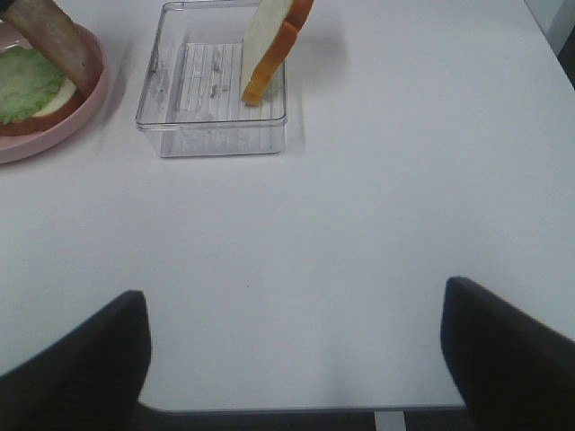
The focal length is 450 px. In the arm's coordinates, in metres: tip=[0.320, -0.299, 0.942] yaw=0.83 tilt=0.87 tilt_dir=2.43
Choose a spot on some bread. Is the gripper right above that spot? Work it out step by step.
Bread: pixel (270, 36)
Spot straight below the gripper: (290, 397)
Gap right in the picture ≈ -0.015 m
Gap up in the picture ≈ 0.301 m
Picture right, in the arm's axes = (cos(yaw), sin(yaw)) = (cos(0.83), sin(0.83)) = (0.675, 0.738)
Picture up, in the arm's axes = (-sin(yaw), cos(yaw)) = (-0.738, 0.675)
Move = gap right * picture right + gap up * picture up = -0.015 * (0.675, 0.738) + 0.301 * (-0.738, 0.675) = (-0.232, 0.192) m
New position = tip + move = (0.320, -0.299) + (-0.232, 0.192) = (0.088, -0.107) m
Length of the move = sqrt((-0.232)^2 + 0.192^2) = 0.301 m
Lined up (within 0.02 m)? 0.301 >= 0.02, so no
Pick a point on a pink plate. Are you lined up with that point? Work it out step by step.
Pink plate: pixel (14, 147)
Spot straight below the gripper: (290, 397)
Gap right in the picture ≈ -0.246 m
Gap up in the picture ≈ 0.208 m
Picture right, in the arm's axes = (cos(yaw), sin(yaw)) = (cos(0.83), sin(0.83)) = (0.675, 0.738)
Picture up, in the arm's axes = (-sin(yaw), cos(yaw)) = (-0.738, 0.675)
Move = gap right * picture right + gap up * picture up = -0.246 * (0.675, 0.738) + 0.208 * (-0.738, 0.675) = (-0.320, -0.041) m
New position = tip + move = (0.320, -0.299) + (-0.320, -0.041) = (0.000, -0.340) m
Length of the move = sqrt((-0.320)^2 + (-0.041)^2) = 0.323 m
Lined up (within 0.02 m)? 0.323 >= 0.02, so no
